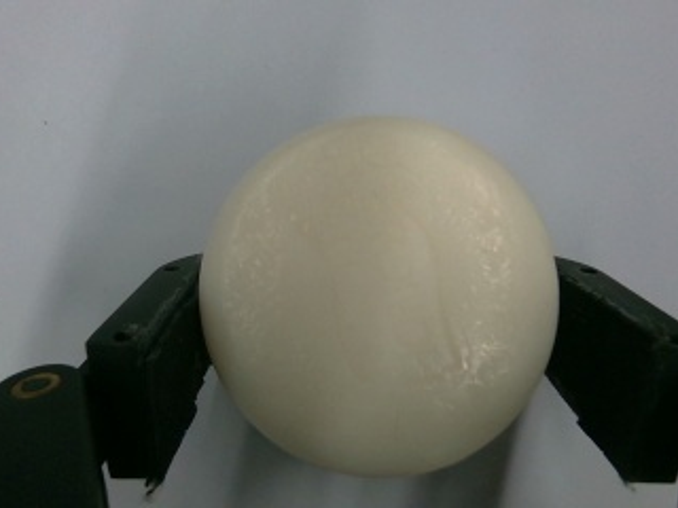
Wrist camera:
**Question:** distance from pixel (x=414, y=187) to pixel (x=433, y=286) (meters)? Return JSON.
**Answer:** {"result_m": 0.016}

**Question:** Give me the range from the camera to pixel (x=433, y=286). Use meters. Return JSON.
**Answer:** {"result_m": 0.070}

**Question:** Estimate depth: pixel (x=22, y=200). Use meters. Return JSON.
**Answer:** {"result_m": 0.120}

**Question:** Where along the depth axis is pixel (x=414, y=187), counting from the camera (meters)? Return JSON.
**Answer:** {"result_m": 0.072}

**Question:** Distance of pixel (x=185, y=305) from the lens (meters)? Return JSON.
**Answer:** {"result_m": 0.078}

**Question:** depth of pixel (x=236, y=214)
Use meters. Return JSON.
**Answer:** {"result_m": 0.075}

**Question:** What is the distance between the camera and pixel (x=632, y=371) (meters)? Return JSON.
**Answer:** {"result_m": 0.070}

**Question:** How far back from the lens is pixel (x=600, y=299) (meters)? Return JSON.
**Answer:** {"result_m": 0.077}

